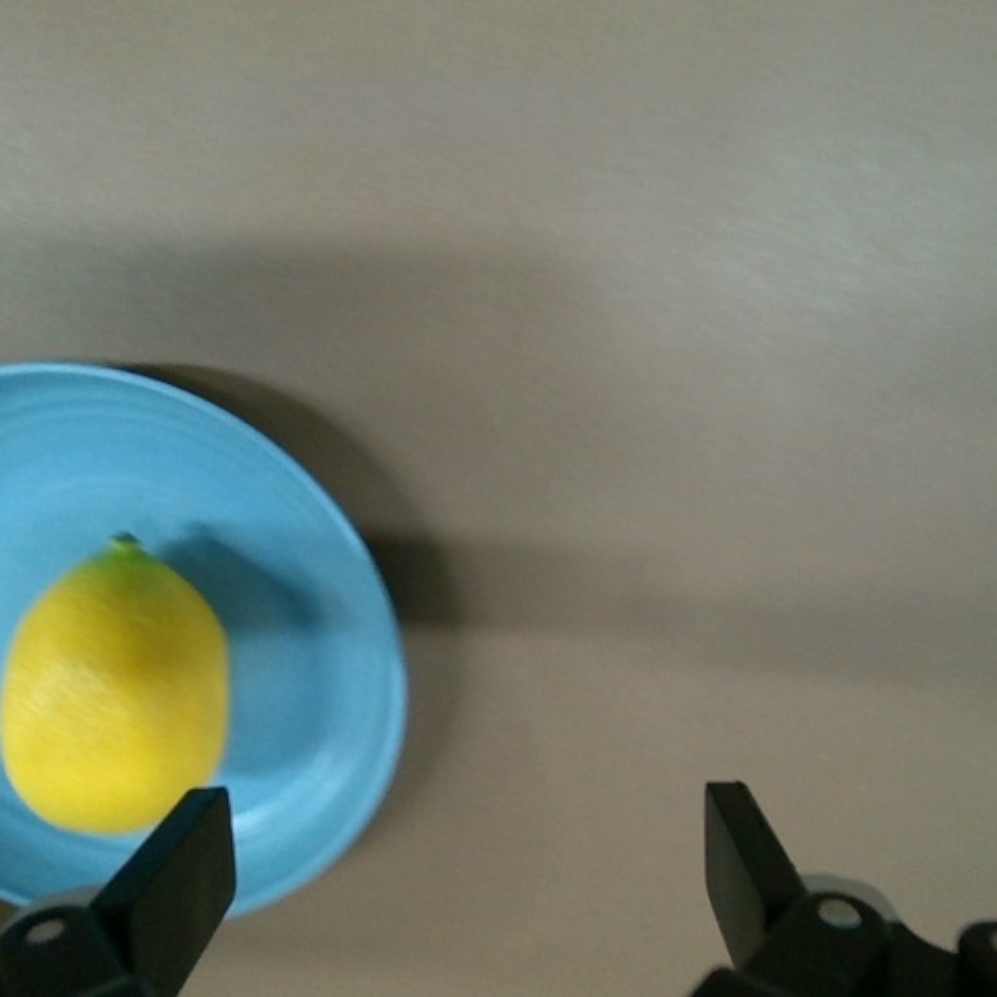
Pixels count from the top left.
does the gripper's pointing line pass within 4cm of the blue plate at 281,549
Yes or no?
No.
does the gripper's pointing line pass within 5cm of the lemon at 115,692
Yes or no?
No.
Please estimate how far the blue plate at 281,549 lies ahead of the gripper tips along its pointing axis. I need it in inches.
4in.
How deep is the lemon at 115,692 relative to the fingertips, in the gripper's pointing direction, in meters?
0.06m.
